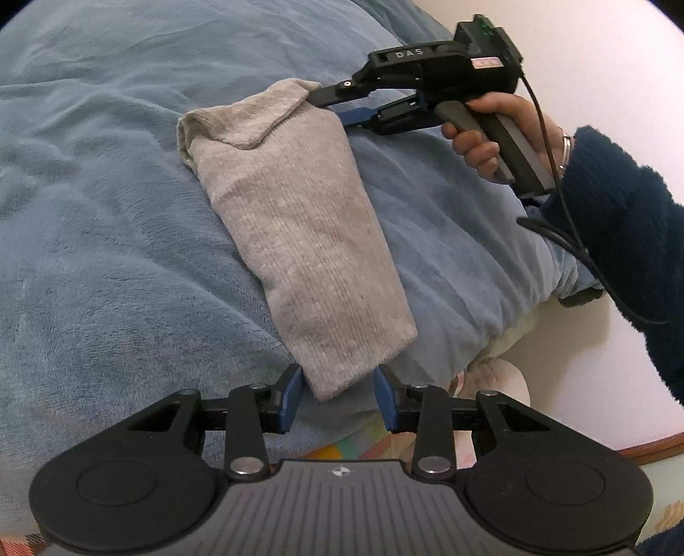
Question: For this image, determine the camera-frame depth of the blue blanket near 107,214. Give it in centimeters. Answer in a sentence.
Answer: From the viewpoint of this photo, the blue blanket near 107,214 is 14.8 cm away.

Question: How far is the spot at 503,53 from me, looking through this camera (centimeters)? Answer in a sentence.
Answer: The photo places the spot at 503,53 at a depth of 18.1 cm.

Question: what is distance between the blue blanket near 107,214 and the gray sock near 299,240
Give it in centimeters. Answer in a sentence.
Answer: The Euclidean distance from the blue blanket near 107,214 to the gray sock near 299,240 measures 12.3 cm.

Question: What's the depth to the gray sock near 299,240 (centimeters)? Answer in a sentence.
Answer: The depth at the gray sock near 299,240 is 16.9 cm.

